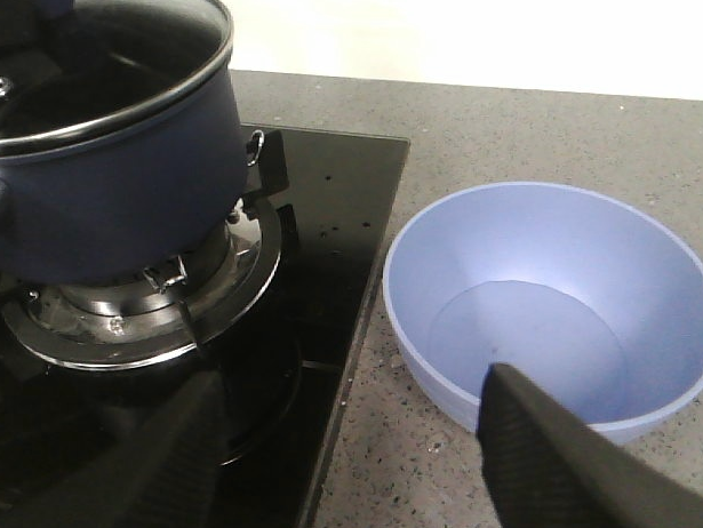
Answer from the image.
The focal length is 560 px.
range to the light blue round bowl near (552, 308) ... 0.327 meters
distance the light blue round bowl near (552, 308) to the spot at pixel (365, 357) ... 0.113 meters
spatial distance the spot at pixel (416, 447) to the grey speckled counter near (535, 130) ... 0.301 meters
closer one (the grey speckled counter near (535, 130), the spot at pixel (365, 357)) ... the spot at pixel (365, 357)
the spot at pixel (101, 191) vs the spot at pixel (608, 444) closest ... the spot at pixel (608, 444)
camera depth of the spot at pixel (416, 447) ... 0.285 meters
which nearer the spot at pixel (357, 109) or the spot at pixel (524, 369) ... the spot at pixel (524, 369)
